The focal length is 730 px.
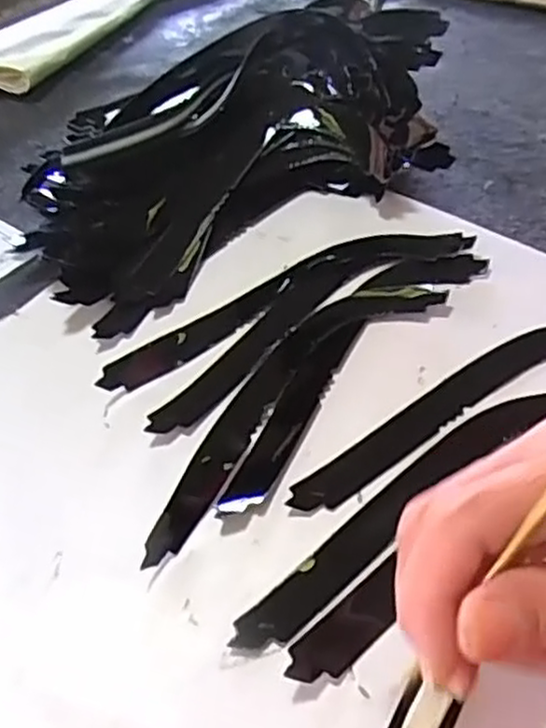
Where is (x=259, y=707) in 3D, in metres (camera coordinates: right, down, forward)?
(-0.005, 0.118, 0.255)

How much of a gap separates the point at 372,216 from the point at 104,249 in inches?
6.58

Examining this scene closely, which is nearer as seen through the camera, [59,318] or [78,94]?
[59,318]

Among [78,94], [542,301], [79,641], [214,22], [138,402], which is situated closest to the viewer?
[79,641]

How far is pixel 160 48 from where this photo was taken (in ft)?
2.165

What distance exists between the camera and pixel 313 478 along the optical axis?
0.316m

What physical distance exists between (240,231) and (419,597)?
0.295 metres

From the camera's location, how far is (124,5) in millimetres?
719

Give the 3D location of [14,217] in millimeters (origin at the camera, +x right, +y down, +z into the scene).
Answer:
(-170, -97, 473)

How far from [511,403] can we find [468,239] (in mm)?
113

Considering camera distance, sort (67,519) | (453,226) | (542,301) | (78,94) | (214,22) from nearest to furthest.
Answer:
(67,519), (542,301), (453,226), (78,94), (214,22)

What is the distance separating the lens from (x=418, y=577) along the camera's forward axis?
0.632ft

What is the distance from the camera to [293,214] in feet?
1.490

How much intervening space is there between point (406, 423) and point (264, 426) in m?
0.065

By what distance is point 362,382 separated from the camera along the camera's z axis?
357 mm

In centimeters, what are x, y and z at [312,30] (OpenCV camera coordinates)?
(2.3, -19.7, 43.2)

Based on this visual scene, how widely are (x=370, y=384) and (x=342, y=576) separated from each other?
0.334 feet

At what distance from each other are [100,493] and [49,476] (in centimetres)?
2.7

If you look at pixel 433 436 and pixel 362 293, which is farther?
pixel 362 293

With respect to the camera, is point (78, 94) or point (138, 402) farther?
point (78, 94)

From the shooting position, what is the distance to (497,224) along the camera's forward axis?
0.442 meters

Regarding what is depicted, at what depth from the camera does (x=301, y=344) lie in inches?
14.84

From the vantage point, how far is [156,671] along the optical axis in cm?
25.9
